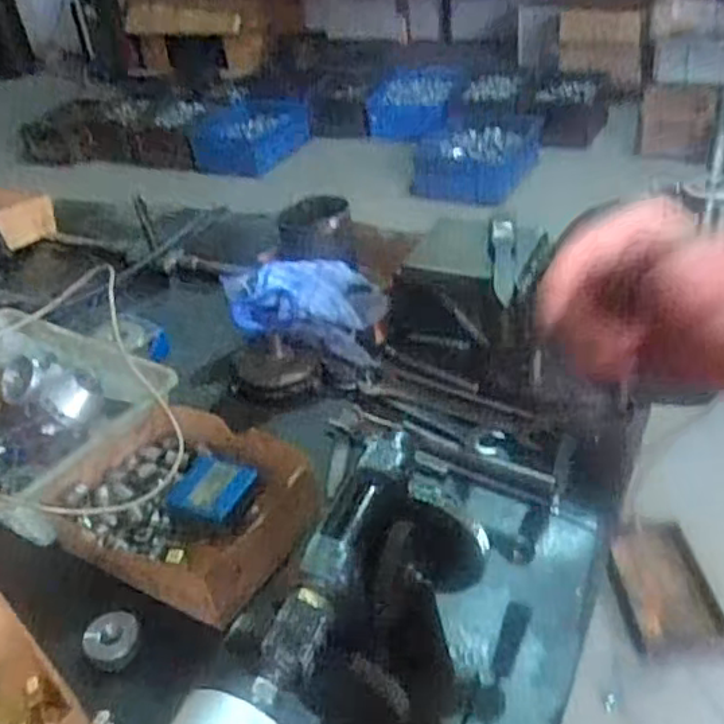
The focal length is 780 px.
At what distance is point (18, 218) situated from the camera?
1064mm

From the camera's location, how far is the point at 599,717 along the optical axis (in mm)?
1054

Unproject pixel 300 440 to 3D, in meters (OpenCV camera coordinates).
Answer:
(-0.057, 0.073, 0.727)

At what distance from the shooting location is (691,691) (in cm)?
108.5

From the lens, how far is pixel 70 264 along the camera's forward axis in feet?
3.36

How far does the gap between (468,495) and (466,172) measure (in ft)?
7.91

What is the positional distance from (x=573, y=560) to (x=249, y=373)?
33.3 centimetres

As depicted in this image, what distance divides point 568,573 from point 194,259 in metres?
0.58

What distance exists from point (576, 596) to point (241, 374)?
35.9 centimetres

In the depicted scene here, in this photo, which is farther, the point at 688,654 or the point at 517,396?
the point at 688,654

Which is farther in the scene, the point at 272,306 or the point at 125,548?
the point at 272,306

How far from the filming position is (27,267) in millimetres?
1011

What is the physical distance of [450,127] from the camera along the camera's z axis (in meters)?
2.82

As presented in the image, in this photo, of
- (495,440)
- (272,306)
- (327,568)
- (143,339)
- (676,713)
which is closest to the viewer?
(327,568)

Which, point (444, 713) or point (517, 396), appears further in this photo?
point (517, 396)

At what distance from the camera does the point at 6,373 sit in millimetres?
699

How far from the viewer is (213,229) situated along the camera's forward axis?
100.9cm

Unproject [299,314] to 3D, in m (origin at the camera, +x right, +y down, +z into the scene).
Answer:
(-0.057, -0.043, 0.706)

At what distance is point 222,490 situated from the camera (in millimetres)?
574

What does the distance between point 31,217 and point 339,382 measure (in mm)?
603

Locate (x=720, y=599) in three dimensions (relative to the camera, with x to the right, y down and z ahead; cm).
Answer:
(54.2, 35.9, 119.7)

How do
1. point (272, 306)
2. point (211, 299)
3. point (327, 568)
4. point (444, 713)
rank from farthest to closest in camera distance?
point (211, 299) → point (272, 306) → point (444, 713) → point (327, 568)

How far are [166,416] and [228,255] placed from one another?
414mm
